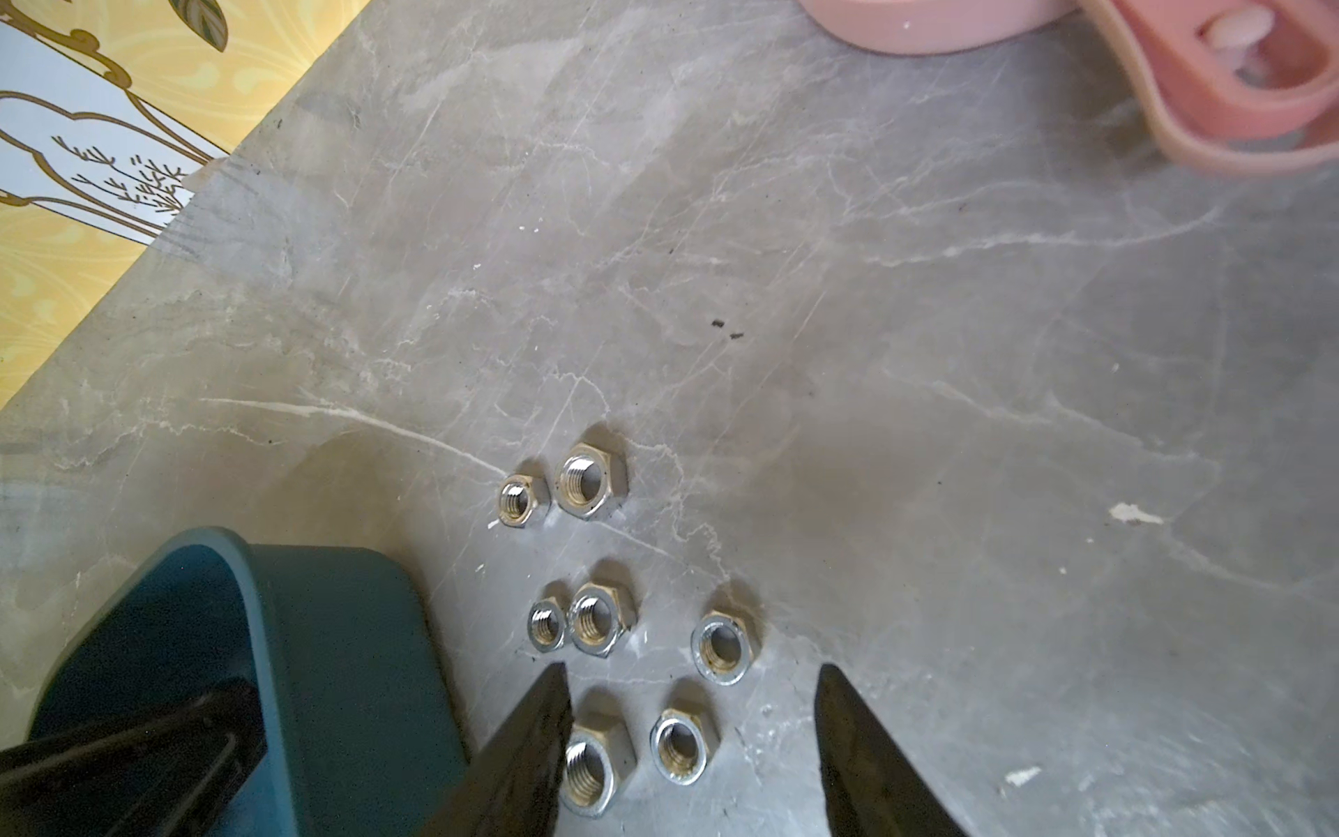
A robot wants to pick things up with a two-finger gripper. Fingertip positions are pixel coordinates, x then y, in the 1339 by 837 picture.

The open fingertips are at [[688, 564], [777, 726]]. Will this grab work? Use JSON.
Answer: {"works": true}

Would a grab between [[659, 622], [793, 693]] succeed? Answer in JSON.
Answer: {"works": true}

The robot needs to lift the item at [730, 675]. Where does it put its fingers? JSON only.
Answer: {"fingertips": [[688, 583], [766, 711]]}

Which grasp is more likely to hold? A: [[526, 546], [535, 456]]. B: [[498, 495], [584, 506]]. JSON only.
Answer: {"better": "A", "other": "blocked"}

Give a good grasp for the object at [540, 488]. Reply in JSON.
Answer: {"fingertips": [[524, 556], [534, 447]]}

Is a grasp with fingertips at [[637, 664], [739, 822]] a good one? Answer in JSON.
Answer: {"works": true}

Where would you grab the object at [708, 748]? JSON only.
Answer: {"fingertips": [[646, 679], [732, 800]]}

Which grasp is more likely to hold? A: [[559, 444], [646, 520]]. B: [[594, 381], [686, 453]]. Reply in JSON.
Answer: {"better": "A", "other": "misses"}

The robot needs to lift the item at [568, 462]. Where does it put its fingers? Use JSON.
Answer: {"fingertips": [[589, 550], [606, 418]]}

